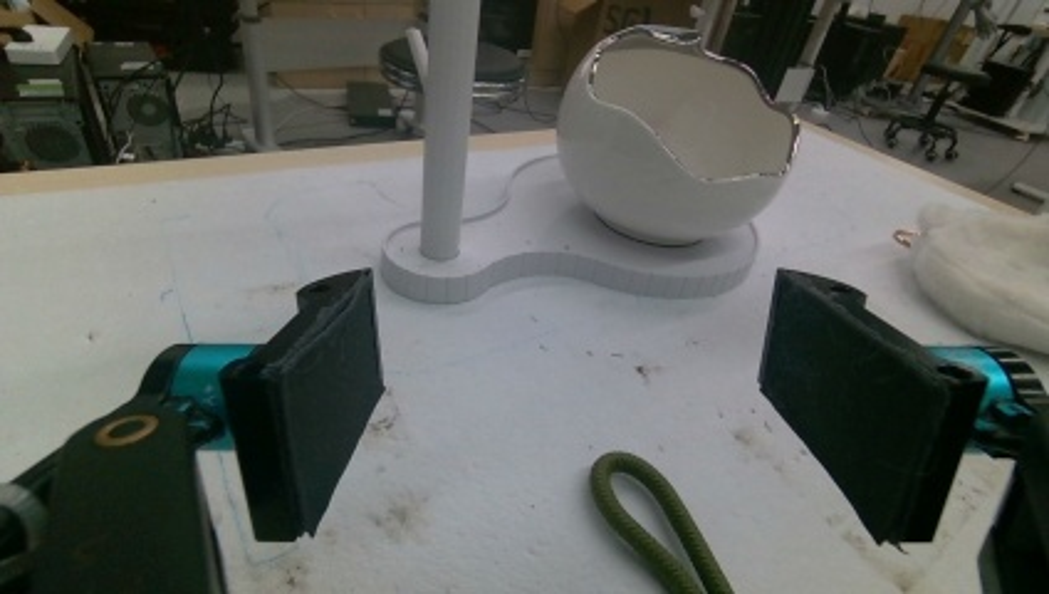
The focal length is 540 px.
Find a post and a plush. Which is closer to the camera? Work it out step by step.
Post: pixel (446, 122), depth ~ 23.4 cm
Plush: pixel (990, 280), depth ~ 33.4 cm
Comparison: 23.4 < 33.4
Answer: post
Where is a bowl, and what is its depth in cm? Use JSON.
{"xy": [681, 137], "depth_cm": 35.9}
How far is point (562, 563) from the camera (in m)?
0.171
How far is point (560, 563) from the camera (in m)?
0.170
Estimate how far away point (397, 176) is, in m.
0.368
